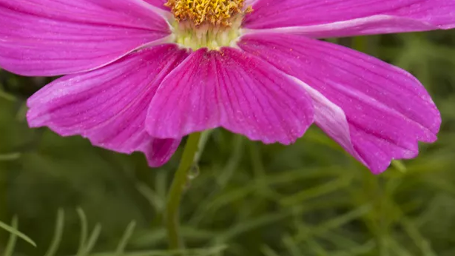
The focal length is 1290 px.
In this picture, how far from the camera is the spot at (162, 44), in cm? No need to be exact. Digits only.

19

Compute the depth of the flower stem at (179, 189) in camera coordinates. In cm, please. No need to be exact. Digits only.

18

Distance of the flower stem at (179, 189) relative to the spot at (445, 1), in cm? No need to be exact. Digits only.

5

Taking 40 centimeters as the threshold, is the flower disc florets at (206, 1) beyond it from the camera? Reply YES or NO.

NO.

